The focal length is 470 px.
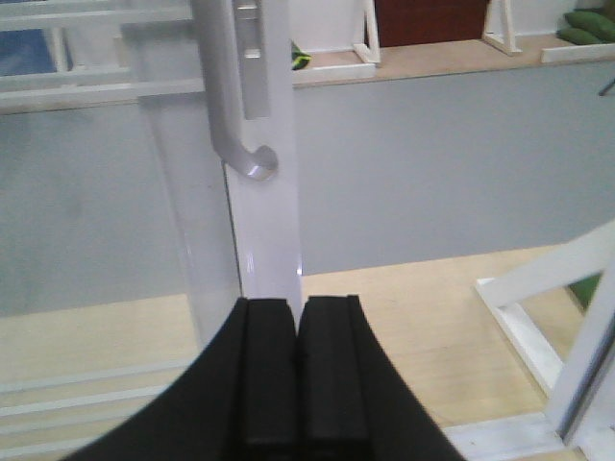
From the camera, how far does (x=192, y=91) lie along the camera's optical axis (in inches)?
17.49

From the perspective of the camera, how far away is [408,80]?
2761 mm

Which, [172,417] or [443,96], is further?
[443,96]

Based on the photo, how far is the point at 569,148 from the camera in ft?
6.831

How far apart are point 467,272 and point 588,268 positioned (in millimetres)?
511

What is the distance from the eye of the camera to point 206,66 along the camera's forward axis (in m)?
0.387

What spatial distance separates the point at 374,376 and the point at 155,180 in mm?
456

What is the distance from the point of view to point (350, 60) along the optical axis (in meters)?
3.044

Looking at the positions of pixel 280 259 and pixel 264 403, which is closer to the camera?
pixel 264 403

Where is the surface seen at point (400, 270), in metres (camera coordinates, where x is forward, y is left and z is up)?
(1.449, -0.321, -0.189)

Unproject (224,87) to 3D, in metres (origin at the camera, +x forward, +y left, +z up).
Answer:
(0.408, 0.061, 0.104)

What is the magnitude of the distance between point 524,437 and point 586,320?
0.316 metres

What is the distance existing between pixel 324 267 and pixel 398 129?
1.042 m

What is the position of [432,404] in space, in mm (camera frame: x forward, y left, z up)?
(1082, -313, -446)

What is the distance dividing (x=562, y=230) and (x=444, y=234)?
405 mm

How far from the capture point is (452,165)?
6.521 feet

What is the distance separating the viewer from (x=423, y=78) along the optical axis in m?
2.785

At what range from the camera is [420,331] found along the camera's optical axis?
1.252m

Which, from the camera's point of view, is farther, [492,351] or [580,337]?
[492,351]

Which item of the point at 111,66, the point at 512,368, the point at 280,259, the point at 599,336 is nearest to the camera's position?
the point at 111,66

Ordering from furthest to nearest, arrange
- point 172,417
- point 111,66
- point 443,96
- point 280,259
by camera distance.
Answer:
point 443,96
point 280,259
point 111,66
point 172,417

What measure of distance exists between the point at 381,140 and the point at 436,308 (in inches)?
41.11

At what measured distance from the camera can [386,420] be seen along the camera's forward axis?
7.4 centimetres
